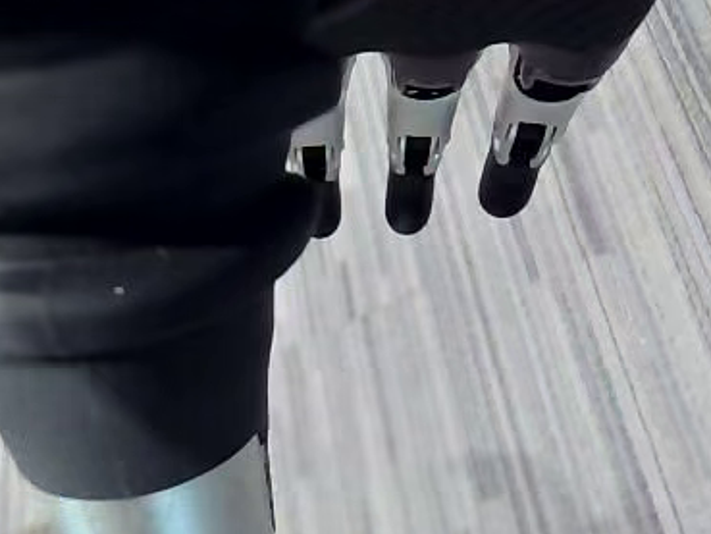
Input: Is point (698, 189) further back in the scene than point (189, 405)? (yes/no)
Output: yes
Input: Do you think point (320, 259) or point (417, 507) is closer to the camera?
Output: point (417, 507)
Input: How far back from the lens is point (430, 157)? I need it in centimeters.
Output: around 16.6 cm
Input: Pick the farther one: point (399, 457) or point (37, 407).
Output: point (399, 457)
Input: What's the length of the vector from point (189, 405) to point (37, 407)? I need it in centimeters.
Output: around 1.6 cm
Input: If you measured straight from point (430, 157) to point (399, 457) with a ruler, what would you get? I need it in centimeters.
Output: around 61.0 cm
